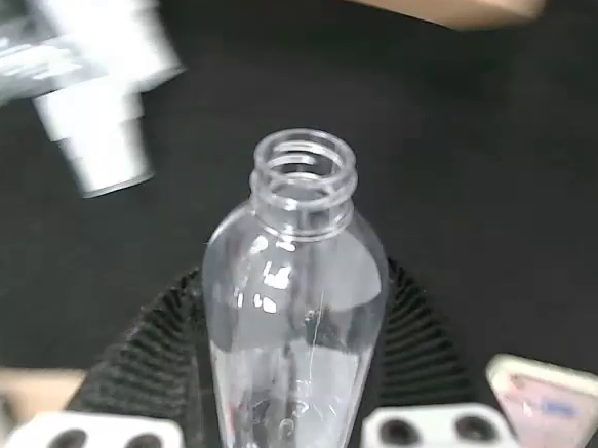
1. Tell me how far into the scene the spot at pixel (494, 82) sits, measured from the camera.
0.215 meters.
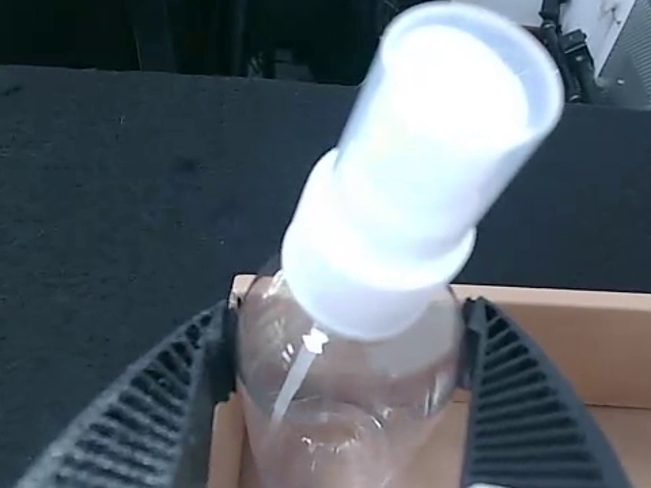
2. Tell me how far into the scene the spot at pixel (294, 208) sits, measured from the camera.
0.238 meters.
